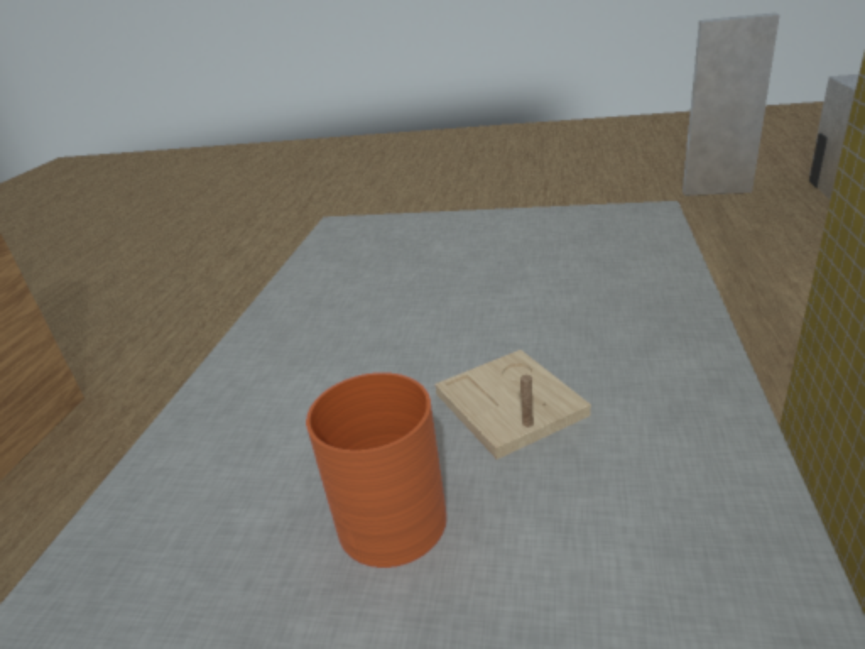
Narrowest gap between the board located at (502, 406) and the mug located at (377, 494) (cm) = 7
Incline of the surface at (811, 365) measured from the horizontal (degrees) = 90
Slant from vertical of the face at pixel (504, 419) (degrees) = 90
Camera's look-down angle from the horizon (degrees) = 31
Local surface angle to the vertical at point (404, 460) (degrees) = 0
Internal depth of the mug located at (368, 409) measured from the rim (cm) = 12
